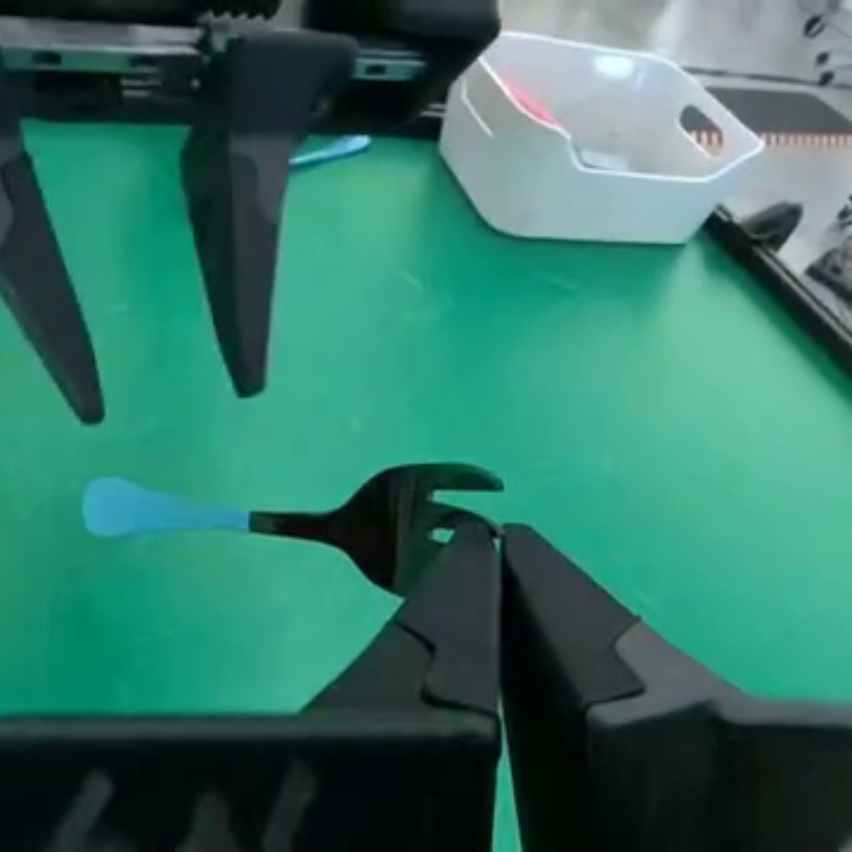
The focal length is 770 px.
Which side, right or left, should the arm veer to avoid clipping the blue handle at (126, 510)?
Answer:
right
If the camera turned away from the white bin at (595, 126) by mistake, from which edge of the view would the white bin at (595, 126) leave, left or right?
Answer:
right
Which way, left or right, should the white bin at (595, 126) be pushed, as seen from the camera, to bring it to the middle of the picture?
Answer:
left
If only the left half of the picture were blacked out, would the blue handle at (126, 510) be mostly blacked out too?
Answer:
yes
